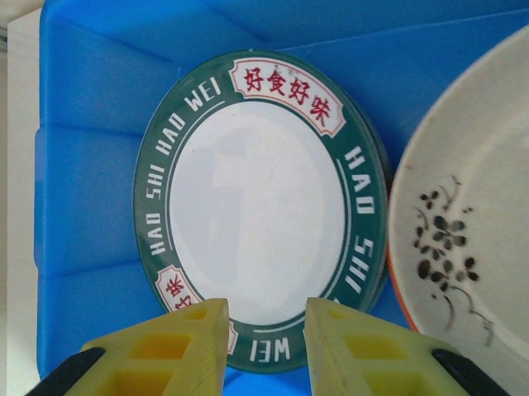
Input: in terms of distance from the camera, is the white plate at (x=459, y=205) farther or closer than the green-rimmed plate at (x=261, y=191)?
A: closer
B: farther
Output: A
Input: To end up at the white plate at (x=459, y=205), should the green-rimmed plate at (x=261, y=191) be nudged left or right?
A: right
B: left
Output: A
